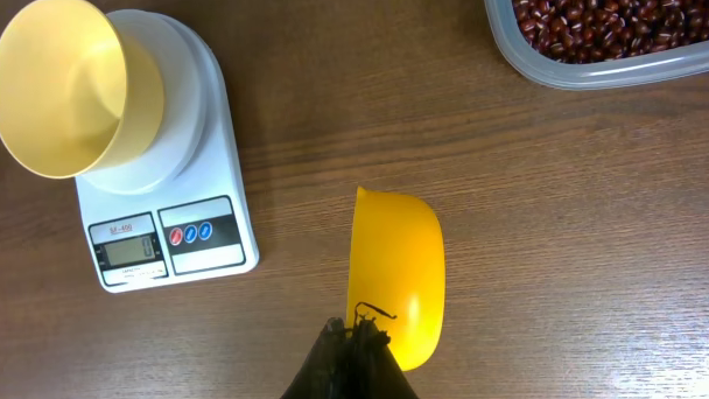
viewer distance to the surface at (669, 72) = 7.0in.
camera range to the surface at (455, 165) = 10.6in.
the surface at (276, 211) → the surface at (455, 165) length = 5.6in.
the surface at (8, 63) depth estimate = 10.4in.
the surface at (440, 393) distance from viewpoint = 10.8in.
